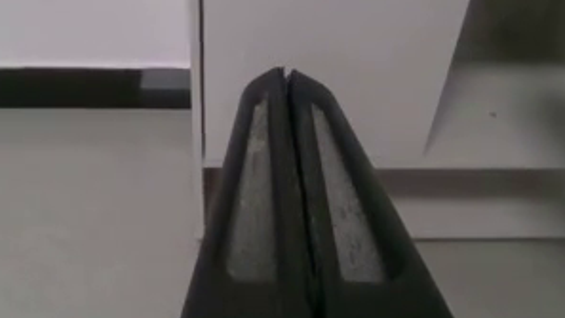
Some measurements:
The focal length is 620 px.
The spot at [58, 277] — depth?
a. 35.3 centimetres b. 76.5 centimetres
b.
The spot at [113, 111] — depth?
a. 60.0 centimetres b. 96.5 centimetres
b.
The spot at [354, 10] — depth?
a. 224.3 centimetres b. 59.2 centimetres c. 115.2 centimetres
b.
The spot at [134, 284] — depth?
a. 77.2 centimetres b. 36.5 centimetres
a.
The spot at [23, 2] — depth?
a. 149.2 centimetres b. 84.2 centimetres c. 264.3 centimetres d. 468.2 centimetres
b.
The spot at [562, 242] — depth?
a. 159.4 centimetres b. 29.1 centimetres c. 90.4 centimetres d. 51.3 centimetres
c.
